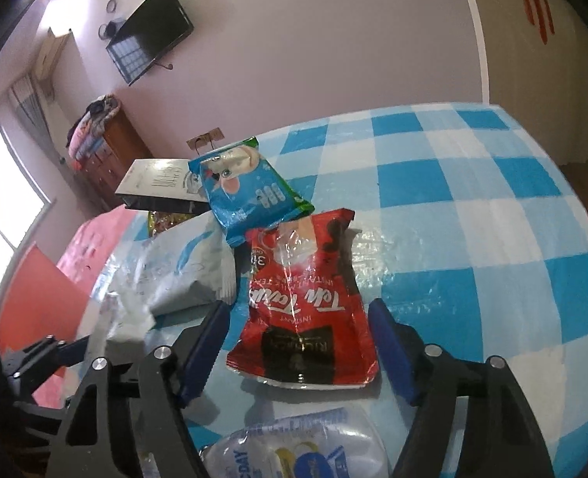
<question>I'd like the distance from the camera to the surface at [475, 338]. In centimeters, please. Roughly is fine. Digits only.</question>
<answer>9</answer>
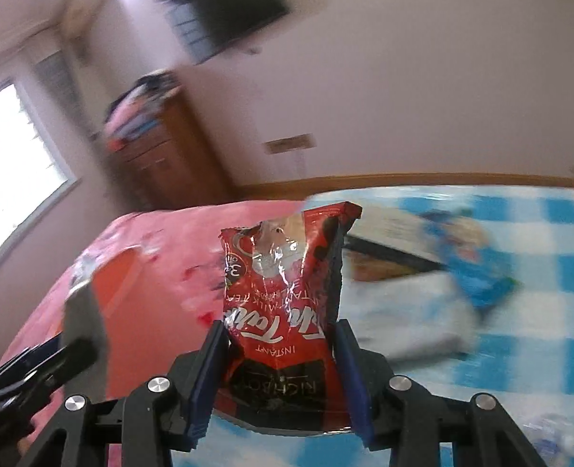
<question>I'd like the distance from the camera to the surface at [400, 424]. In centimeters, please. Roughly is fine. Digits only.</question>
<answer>6</answer>
